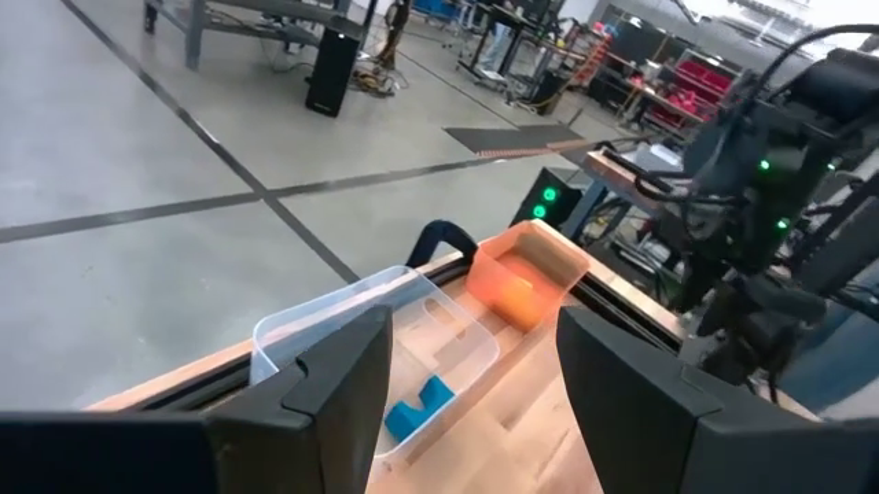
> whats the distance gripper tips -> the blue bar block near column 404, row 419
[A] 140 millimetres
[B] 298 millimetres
B
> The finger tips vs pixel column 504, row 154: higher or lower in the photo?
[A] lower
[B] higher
A
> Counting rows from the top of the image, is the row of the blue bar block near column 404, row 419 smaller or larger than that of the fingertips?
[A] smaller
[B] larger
B
